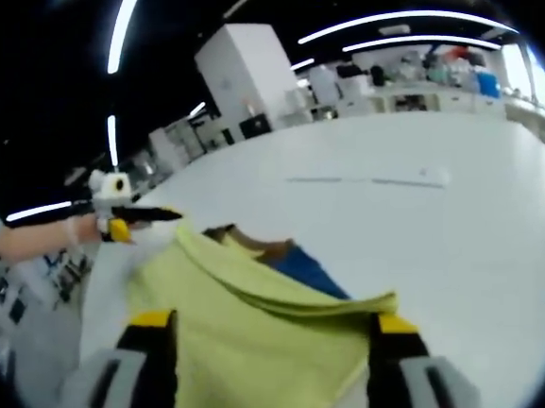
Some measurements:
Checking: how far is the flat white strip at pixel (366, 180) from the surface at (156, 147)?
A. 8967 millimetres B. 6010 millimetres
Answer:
B.
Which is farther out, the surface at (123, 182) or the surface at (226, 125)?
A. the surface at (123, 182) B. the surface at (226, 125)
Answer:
B.
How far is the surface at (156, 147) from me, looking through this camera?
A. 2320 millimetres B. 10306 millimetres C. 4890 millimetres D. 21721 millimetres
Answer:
C.
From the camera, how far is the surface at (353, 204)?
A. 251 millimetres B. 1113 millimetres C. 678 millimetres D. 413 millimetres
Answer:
A.
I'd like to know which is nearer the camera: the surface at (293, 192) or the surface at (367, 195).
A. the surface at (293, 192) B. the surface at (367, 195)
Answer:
B.
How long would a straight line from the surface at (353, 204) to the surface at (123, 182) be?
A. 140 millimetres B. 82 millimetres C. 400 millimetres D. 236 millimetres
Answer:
C.
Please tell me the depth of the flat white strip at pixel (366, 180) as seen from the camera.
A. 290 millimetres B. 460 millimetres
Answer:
A.
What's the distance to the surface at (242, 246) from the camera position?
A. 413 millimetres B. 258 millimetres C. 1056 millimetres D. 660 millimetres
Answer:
B.
